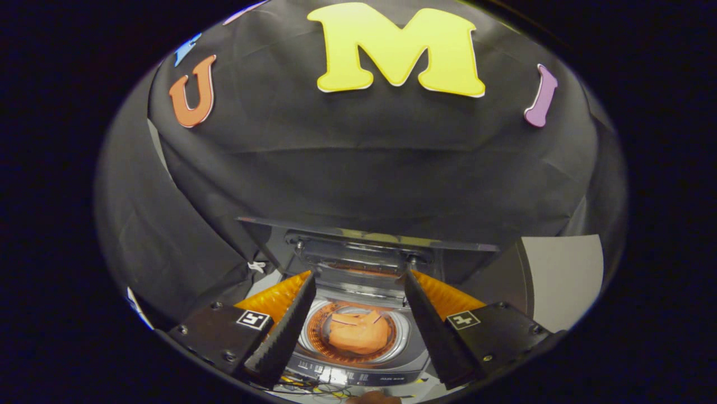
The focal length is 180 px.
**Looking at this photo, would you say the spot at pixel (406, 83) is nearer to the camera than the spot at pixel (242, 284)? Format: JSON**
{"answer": true}

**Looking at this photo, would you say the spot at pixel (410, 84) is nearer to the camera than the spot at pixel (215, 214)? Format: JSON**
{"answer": true}

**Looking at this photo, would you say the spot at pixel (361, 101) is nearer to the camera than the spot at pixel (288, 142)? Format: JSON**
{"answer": true}

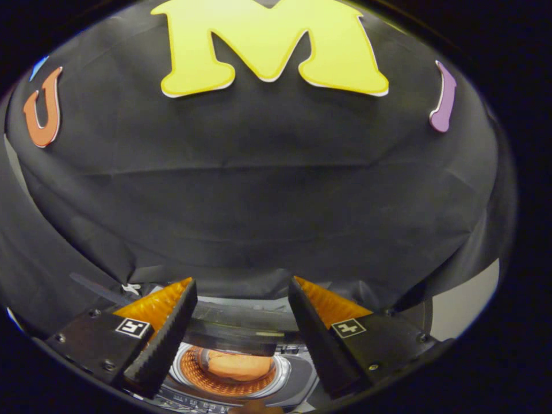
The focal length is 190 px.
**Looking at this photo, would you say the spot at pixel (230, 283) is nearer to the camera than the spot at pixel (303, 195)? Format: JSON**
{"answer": false}

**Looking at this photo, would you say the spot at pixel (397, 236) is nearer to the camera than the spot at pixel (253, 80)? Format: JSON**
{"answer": false}

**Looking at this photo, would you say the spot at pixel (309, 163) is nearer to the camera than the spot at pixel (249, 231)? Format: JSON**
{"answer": true}

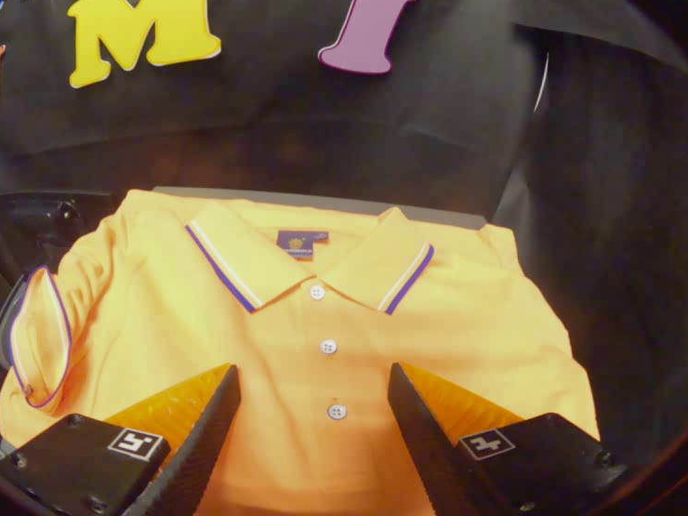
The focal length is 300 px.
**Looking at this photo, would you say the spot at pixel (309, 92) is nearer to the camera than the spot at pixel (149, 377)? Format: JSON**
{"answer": false}

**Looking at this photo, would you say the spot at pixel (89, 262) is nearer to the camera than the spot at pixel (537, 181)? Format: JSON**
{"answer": true}

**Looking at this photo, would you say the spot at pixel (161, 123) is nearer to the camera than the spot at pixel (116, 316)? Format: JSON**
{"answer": false}

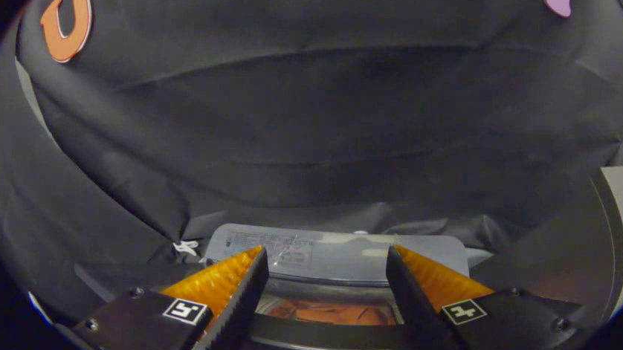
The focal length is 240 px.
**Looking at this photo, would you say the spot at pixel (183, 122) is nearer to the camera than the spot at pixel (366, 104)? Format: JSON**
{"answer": false}

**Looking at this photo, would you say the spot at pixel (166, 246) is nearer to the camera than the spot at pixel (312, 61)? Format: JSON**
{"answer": false}

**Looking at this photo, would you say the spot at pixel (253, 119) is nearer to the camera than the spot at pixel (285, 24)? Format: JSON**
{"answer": false}

